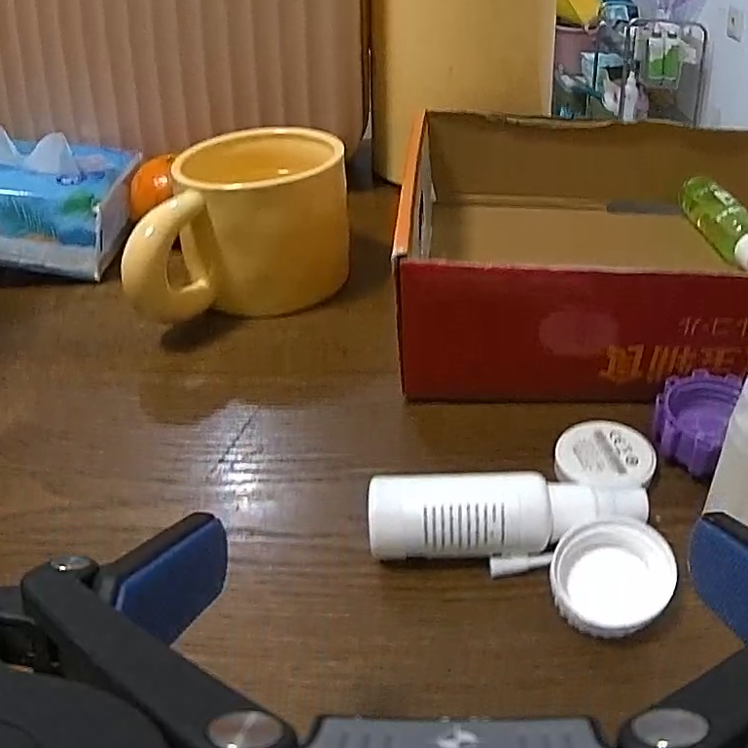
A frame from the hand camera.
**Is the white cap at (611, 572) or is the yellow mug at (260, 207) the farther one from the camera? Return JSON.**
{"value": "yellow mug"}

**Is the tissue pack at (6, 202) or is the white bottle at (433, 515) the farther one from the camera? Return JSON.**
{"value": "tissue pack"}

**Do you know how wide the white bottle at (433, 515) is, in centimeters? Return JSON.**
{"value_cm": 2.7}

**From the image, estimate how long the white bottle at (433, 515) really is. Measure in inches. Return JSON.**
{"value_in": 3.7}

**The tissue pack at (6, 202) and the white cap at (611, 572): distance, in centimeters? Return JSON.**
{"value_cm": 38.3}

